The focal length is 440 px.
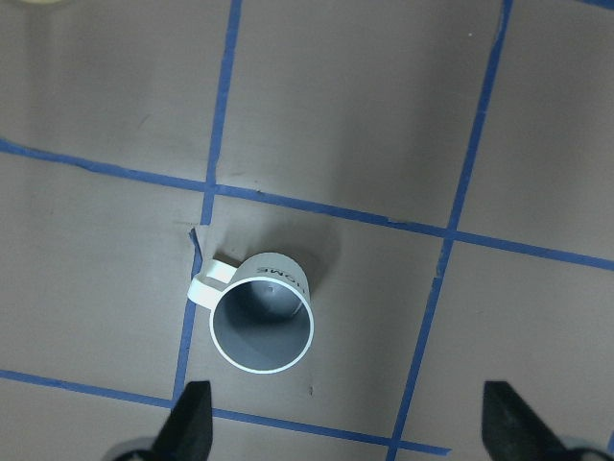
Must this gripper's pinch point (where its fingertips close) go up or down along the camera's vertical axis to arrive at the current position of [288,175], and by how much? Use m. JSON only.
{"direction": "up", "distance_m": 0.113}

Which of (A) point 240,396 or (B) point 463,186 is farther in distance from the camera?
(A) point 240,396

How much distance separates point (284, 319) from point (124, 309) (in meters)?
0.164

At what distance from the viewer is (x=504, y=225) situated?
1.454ft

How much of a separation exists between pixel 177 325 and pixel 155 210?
0.119 meters

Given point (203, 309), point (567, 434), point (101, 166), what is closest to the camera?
point (101, 166)

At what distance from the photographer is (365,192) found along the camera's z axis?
435mm

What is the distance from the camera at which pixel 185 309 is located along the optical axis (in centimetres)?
45.5

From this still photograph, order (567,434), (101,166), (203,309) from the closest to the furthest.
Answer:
1. (101,166)
2. (203,309)
3. (567,434)

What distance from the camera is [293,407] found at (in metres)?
0.478

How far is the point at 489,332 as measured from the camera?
46.5cm

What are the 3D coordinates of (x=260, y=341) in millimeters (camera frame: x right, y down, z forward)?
(-45, 101, 411)

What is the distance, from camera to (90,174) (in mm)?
427

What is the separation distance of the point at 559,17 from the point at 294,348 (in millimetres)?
384

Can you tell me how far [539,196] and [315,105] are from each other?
0.779 ft

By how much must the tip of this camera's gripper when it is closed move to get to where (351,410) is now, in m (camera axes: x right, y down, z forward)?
(0.033, 0.134, 0.319)

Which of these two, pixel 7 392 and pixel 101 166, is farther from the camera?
pixel 7 392

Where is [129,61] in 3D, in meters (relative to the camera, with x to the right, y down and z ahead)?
(-0.166, -0.156, 0.408)

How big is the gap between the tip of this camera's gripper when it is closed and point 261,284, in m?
0.295

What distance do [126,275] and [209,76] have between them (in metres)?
0.211

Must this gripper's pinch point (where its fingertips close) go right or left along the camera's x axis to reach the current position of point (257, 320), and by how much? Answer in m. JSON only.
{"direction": "left", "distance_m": 0.065}

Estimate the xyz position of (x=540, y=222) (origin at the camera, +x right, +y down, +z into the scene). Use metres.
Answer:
(0.230, -0.010, 0.443)

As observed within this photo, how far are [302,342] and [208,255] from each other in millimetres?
137

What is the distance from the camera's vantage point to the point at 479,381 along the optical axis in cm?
47.6

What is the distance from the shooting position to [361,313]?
1.505 ft

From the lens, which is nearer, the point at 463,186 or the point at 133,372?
the point at 463,186

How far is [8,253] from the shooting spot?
1.442ft
